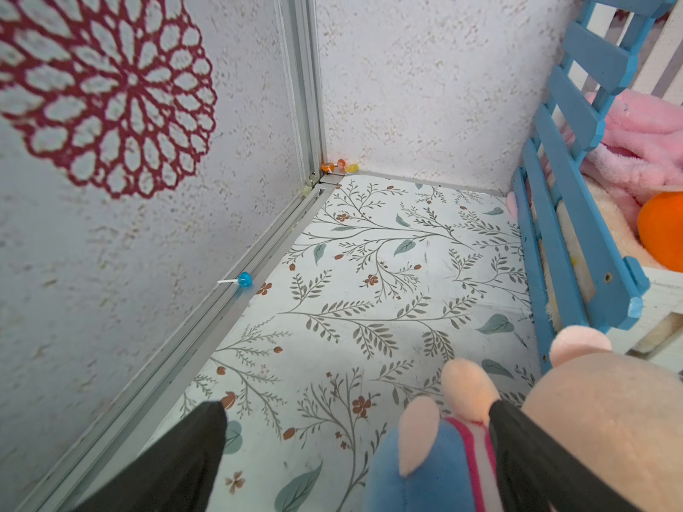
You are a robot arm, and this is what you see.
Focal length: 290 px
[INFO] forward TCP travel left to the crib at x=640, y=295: 2 inches
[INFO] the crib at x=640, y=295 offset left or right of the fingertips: 6 inches to the right
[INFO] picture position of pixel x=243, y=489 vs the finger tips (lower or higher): lower
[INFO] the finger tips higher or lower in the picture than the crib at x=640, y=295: lower
